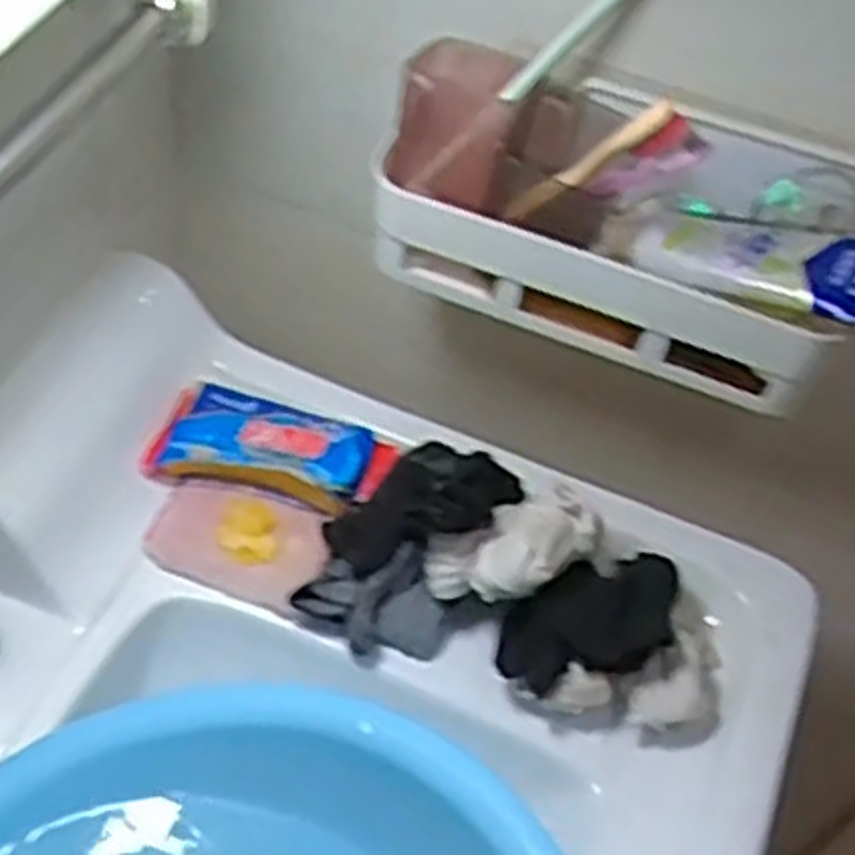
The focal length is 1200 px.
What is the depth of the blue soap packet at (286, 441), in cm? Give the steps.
Opposite edges: (162, 426), (387, 473)
Actual span: about 14.3 cm
Span in the image = sqrt((387 - 162)^2 + (473 - 426)^2) = 230 px
Depth = focal length * actual span / span in the image = 1200 * 14.3 / 230 = 74.6 cm
